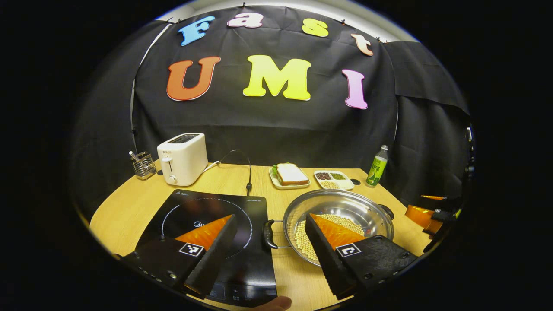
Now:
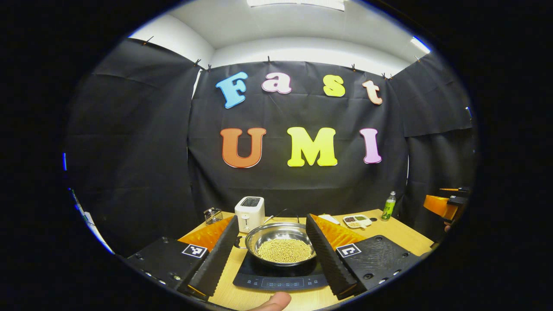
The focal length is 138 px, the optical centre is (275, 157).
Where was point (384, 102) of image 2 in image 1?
[375, 56]
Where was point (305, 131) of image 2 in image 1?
[271, 60]
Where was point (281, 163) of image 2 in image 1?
[235, 92]
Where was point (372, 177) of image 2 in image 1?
[354, 126]
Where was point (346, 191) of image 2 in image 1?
[319, 138]
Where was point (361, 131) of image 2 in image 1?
[344, 71]
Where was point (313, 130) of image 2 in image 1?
[282, 60]
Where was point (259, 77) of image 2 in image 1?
[227, 17]
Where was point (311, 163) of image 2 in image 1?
[274, 94]
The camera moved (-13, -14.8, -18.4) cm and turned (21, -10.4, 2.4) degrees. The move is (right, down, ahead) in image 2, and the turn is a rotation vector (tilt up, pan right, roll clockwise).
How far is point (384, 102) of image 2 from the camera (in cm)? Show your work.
Match in image 1: (375, 56)
Lens distortion: too large to triangulate
Depth by eye ≈ 84.2 cm
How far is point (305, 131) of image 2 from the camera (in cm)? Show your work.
Match in image 1: (271, 60)
Lens distortion: too large to triangulate
Depth by eye ≈ 90.3 cm
